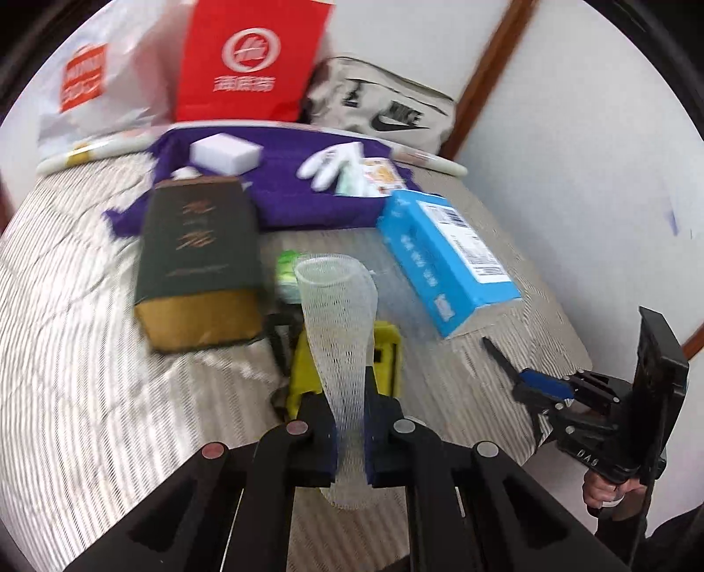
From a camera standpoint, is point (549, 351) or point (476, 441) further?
point (549, 351)

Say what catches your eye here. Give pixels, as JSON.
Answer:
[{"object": "bed", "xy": [88, 351]}, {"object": "white foam net", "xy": [340, 335]}]

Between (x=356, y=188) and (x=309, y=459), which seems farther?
(x=356, y=188)

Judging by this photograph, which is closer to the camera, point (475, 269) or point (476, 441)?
point (476, 441)

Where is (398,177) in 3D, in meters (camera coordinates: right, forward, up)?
(0.075, 0.362, 0.188)

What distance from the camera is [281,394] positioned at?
0.16 meters

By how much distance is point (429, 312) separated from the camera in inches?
9.97

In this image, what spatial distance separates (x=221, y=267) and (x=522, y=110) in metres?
0.81

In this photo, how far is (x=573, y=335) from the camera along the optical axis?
14.54 inches

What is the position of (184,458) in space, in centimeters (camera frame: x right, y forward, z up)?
(-9.7, 12.0, -9.1)

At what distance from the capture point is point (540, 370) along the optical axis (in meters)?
0.28

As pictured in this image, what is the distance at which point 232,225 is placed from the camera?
15.3 cm

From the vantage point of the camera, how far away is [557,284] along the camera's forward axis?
529mm

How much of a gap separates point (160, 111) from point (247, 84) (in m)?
0.15

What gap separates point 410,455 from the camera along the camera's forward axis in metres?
0.07

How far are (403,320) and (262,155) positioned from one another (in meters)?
0.30

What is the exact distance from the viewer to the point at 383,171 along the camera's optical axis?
1.122 ft

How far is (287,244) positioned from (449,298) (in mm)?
156
